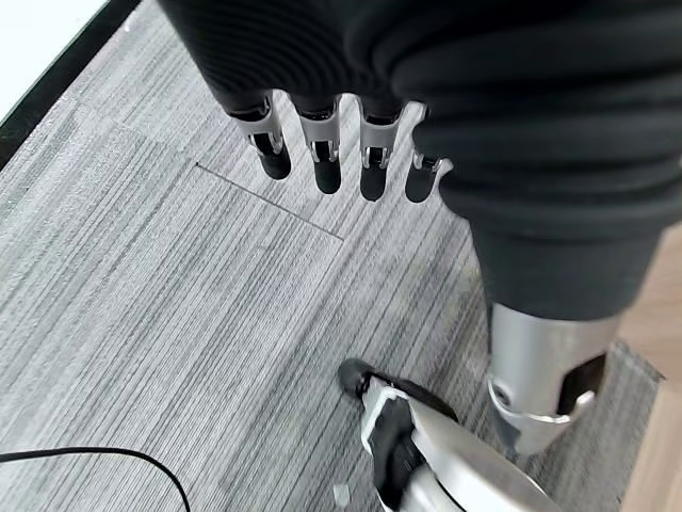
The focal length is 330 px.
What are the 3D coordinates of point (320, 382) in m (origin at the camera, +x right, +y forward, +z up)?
(-0.039, 0.471, -0.151)

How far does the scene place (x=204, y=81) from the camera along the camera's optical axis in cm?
59.4

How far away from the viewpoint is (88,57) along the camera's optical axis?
596 millimetres

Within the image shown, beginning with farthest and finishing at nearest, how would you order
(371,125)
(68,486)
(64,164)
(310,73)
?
(64,164)
(68,486)
(371,125)
(310,73)

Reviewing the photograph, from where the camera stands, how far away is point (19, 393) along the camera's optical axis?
0.471 m

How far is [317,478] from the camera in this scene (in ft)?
1.451

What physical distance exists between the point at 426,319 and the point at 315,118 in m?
0.384

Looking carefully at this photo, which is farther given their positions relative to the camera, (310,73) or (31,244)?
(31,244)

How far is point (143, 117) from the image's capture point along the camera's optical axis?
0.577m

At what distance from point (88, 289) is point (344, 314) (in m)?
0.387

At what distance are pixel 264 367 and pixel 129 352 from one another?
0.197 metres

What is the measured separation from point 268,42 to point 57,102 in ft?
2.500

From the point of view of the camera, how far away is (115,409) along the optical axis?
46.6 centimetres

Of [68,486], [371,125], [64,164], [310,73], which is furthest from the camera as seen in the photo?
[64,164]

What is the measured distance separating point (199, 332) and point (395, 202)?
0.358 meters

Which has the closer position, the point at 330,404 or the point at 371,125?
the point at 371,125

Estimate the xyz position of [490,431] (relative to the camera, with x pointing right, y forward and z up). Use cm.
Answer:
(19.3, 45.4, -21.1)

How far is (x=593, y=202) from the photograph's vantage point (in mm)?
43

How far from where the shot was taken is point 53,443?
0.455 m

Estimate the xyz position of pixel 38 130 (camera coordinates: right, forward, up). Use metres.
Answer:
(-0.531, 0.572, 0.249)

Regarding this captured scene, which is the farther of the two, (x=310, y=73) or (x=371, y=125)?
(x=371, y=125)

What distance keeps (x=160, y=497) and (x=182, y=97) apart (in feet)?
2.039

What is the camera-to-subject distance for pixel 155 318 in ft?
1.623
